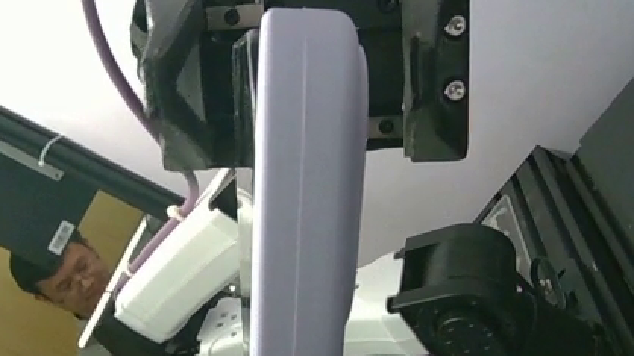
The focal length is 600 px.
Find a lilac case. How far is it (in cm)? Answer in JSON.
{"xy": [304, 297], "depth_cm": 7.5}
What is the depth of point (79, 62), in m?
0.70
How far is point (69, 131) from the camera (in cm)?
75.9
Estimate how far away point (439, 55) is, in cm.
19.3
